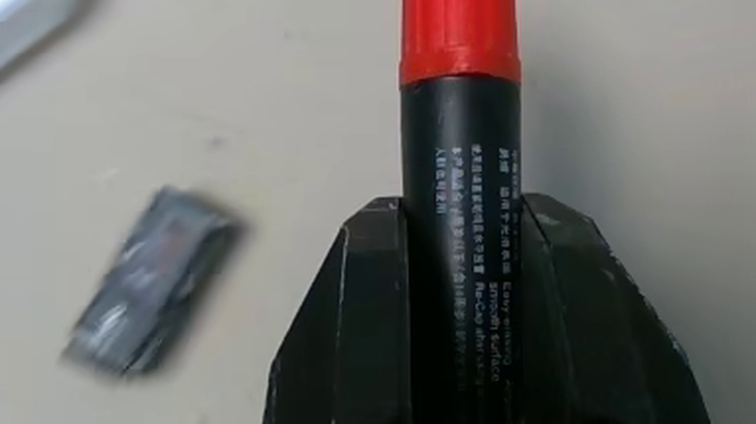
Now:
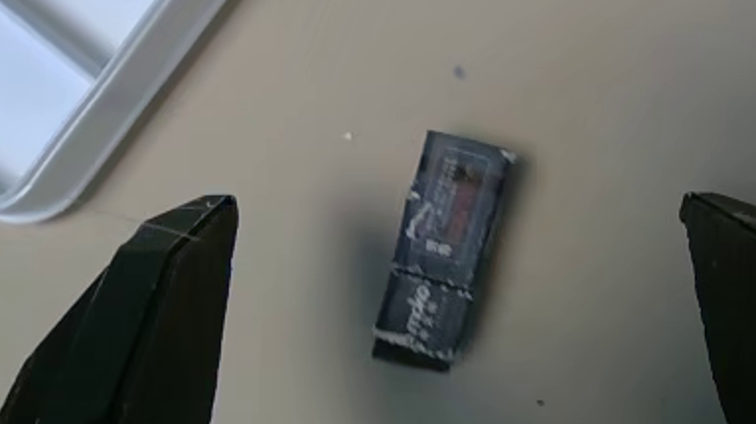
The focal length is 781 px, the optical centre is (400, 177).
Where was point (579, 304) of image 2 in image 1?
[249, 351]
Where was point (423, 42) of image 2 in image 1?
[189, 111]
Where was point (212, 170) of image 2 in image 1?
out of view
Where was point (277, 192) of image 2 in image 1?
[35, 201]
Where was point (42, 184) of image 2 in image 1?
out of view
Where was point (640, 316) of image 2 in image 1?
hidden
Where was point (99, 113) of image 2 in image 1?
out of view
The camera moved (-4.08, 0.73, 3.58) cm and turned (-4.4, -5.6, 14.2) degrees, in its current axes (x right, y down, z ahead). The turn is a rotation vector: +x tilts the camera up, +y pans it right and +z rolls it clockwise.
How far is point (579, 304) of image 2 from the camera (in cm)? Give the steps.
Same point in image 1: (249, 351)
Lens distortion: small
Without the rotation = (249, 351) rotated by (4.4, 5.6, -14.2) degrees = (366, 309)
Parallax in x = 366 - 579 = -213 px
Pixels from centre = 366 - 400 = -34 px
Depth = (focal length * move right - pixels from centre * move ahead) / parallax = (781 * (-4.08) - (-34) * 3.58) / (-213) = (-3186.48 - (-121.72)) / (-213) = -3064.76 / (-213) = 14.4 cm
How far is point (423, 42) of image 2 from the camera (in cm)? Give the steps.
Same point in image 1: (189, 111)
Lens distortion: small
Without the rotation = (189, 111) rotated by (4.4, 5.6, -14.2) degrees = (250, 97)
Parallax in x = 250 - 423 = -173 px
Pixels from centre = 250 - 400 = -150 px
Depth = (focal length * move right - pixels from centre * move ahead) / parallax = (781 * (-4.08) - (-150) * 3.58) / (-173) = (-3186.48 - (-537)) / (-173) = -2649.48 / (-173) = 15.3 cm
